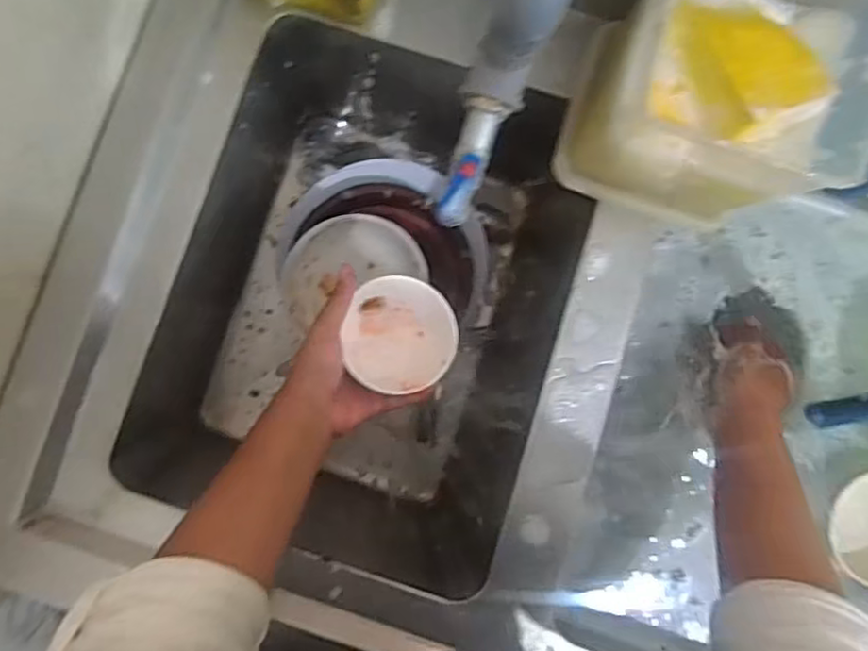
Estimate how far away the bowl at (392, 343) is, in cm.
53.8
